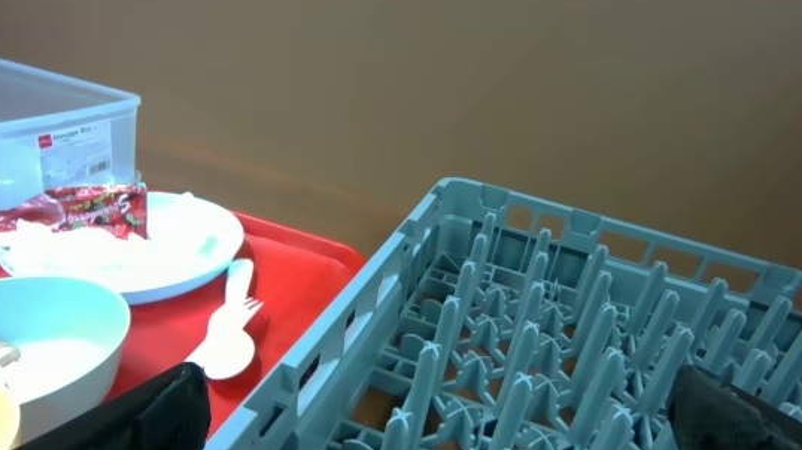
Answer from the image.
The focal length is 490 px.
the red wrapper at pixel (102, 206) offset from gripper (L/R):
29.0 cm left.
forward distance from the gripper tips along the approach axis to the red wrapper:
30.0 cm.
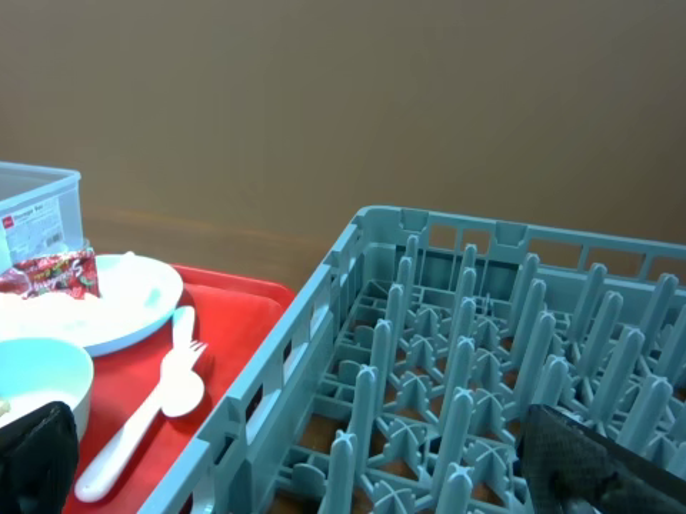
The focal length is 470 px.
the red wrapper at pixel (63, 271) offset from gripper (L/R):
22.8 cm left.
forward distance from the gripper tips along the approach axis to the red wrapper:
32.4 cm.
